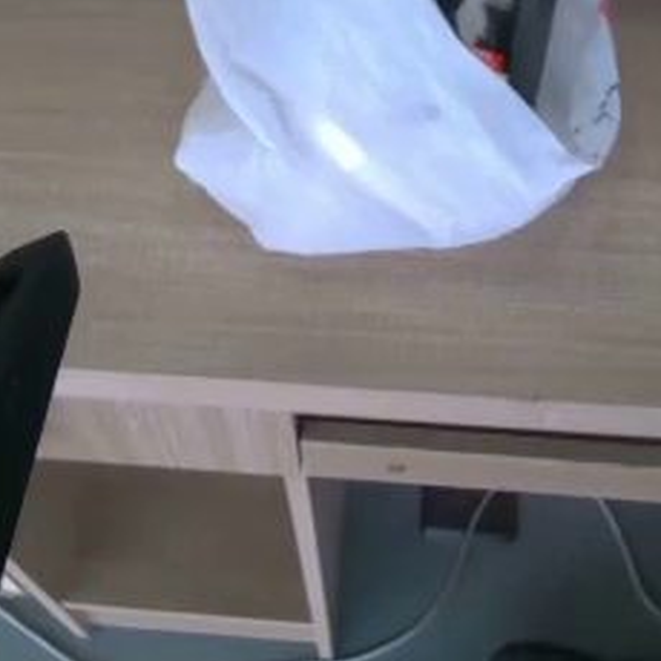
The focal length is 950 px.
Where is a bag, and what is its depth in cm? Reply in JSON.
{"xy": [360, 139], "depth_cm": 42.2}
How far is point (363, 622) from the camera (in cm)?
103.3
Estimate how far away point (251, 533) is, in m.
0.981
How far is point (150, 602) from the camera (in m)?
0.949
